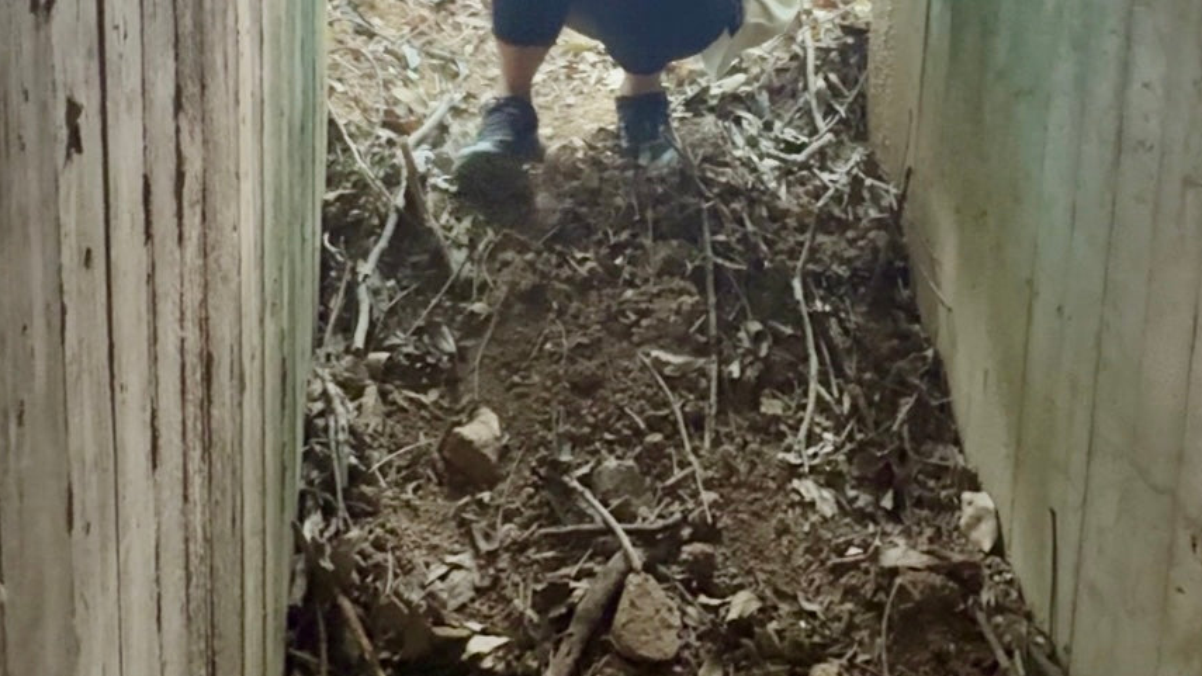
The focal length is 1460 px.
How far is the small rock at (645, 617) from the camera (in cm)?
243.4
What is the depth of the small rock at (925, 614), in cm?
252.5
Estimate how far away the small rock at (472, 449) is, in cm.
271.5
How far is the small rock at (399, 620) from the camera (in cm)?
234.8
